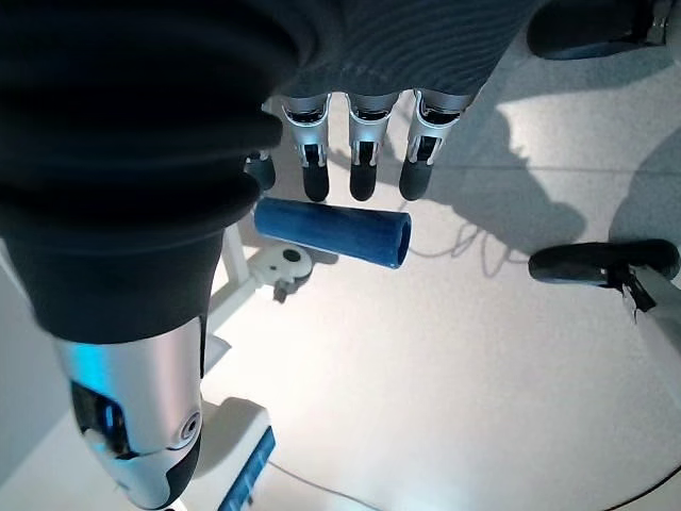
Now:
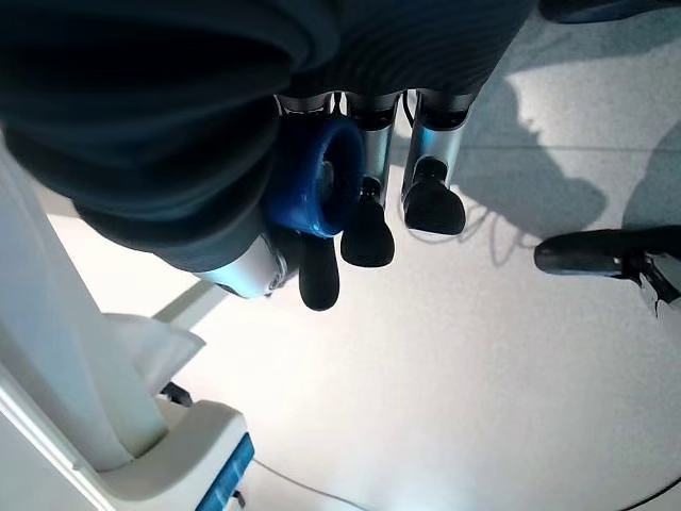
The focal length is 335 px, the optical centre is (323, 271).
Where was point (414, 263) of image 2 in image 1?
[415, 272]
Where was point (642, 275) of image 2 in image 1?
[624, 285]
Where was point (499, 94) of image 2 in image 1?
[494, 120]
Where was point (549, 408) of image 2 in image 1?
[545, 407]
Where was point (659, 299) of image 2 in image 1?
[637, 308]
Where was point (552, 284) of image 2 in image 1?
[545, 292]
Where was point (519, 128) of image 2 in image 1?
[513, 150]
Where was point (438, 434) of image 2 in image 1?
[441, 433]
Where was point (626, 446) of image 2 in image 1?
[618, 444]
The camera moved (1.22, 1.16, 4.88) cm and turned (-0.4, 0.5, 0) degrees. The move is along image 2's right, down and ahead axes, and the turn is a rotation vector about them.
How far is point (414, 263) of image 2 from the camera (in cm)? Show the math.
Same point in image 1: (415, 272)
Lens distortion: small
Corrected for the turn = (415, 272) rotated by (0.4, -0.5, 0) degrees = (412, 270)
Shift in y = 270 - 263 = 7 px, too small to triangulate
Depth by eye: about 62.3 cm
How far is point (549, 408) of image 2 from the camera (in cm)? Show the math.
Same point in image 1: (545, 407)
Lens distortion: small
Corrected for the turn = (545, 407) rotated by (0.4, -0.5, 0) degrees = (540, 404)
Shift in x = 540 - 549 = -9 px, too small to triangulate
Depth by eye: about 67.3 cm
